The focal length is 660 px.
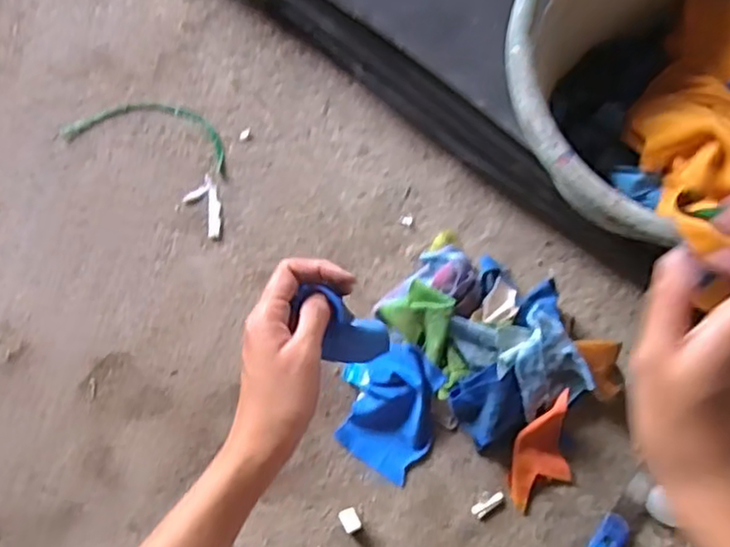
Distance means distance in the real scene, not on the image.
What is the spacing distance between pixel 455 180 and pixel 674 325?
0.345 m

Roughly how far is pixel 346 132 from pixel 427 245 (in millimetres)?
140

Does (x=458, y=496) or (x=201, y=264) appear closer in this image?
(x=458, y=496)

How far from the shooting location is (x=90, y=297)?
1.980 feet

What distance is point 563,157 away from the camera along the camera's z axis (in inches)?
15.38

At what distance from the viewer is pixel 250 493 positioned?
35.2cm

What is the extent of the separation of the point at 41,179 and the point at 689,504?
1.966 ft

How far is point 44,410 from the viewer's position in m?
0.574

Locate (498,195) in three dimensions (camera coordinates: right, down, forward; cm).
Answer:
(12.4, -7.3, 61.3)

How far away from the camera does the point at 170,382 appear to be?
58.0 cm

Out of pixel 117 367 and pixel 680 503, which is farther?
pixel 117 367

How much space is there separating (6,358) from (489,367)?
0.425 meters

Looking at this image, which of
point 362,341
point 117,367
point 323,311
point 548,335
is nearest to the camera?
point 323,311

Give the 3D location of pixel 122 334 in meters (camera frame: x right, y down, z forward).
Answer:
(-0.219, 0.055, 0.592)

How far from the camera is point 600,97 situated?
0.515 meters

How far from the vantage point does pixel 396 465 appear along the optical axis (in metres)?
0.556

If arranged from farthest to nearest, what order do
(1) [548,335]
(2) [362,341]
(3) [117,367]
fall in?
(3) [117,367] → (1) [548,335] → (2) [362,341]

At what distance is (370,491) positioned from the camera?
0.556m

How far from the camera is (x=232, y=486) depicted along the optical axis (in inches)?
13.32

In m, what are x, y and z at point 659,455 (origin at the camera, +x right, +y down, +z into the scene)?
(0.131, 0.081, 0.292)

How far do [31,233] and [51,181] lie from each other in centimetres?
5.3

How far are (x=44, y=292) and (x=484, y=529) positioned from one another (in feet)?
1.452
